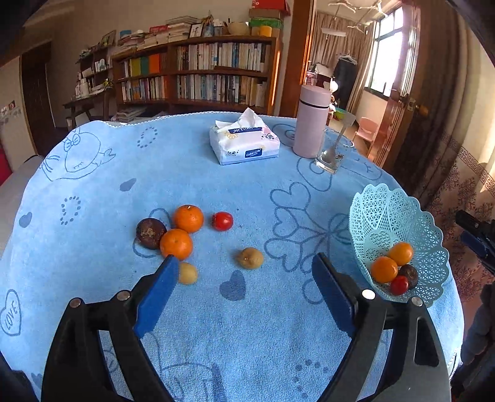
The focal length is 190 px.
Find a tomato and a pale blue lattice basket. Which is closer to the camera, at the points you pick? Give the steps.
Tomato: pixel (222, 220), depth: about 24.3 cm
Pale blue lattice basket: pixel (386, 210), depth: about 27.1 cm
Comparison: 24.3 < 27.1
Answer: tomato
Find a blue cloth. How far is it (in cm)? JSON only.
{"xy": [216, 324], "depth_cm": 16.8}
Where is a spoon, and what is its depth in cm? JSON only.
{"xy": [333, 151], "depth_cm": 35.0}
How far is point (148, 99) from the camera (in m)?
1.416
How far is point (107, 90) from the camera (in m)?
1.311
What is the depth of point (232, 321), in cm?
17.2
